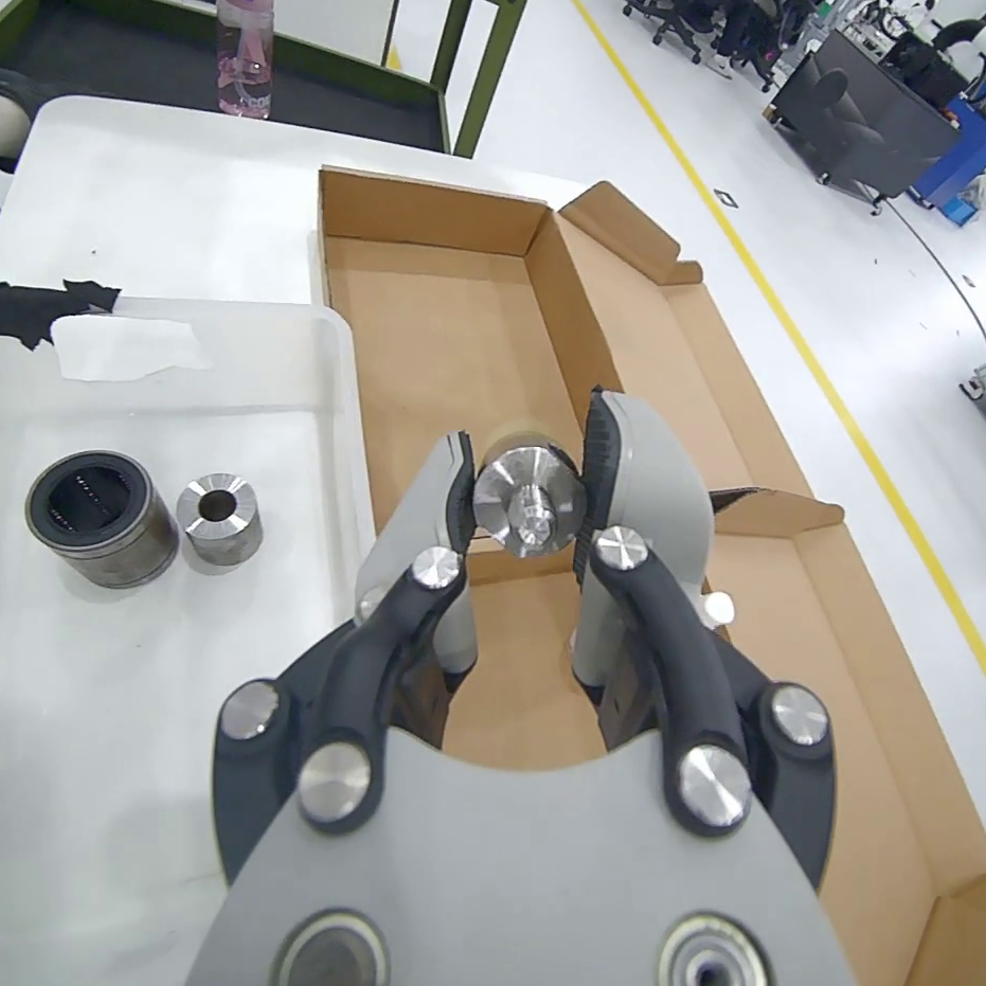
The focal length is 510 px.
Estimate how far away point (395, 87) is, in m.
0.92
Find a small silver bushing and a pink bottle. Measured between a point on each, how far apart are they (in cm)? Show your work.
Small silver bushing: at (218, 521), depth ≈ 28.4 cm
Pink bottle: at (244, 47), depth ≈ 68.7 cm
Gap across the image ≈ 65.0 cm
Depth gap = 68.7 - 28.4 = 40.3 cm
Total distance = sqrt(gap across the image^2 + depth gap^2) = sqrt(65.0^2 + 40.3^2) = 76.5 cm
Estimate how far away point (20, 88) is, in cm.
48.5
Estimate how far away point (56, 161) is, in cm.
39.0
